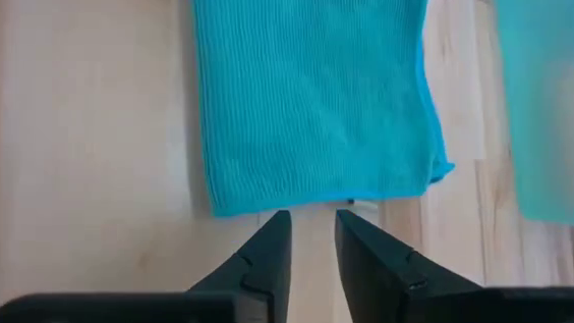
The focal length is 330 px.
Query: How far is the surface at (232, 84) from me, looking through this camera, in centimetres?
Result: I'd estimate 15.2 cm.
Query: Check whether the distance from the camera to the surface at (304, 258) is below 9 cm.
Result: no
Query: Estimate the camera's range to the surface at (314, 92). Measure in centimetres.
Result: I'd say 18.0 cm.
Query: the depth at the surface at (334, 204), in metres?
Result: Approximately 0.191 m.
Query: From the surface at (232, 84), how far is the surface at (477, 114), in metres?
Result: Just about 0.242 m.
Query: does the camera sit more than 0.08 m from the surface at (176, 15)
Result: yes
